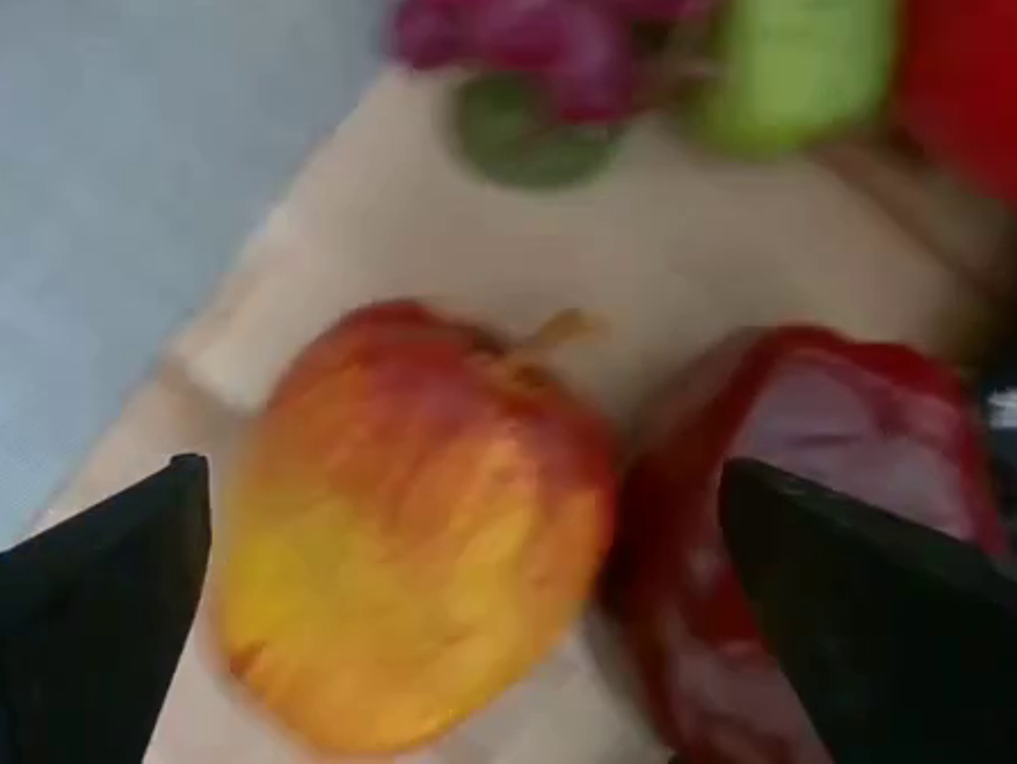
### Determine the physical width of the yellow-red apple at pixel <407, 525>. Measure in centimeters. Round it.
about 8 centimeters

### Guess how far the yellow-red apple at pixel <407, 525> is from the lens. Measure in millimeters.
about 126 millimeters

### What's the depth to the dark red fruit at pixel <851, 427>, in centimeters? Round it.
about 14 centimeters

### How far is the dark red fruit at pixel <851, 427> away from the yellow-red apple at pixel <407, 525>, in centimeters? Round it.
about 8 centimeters

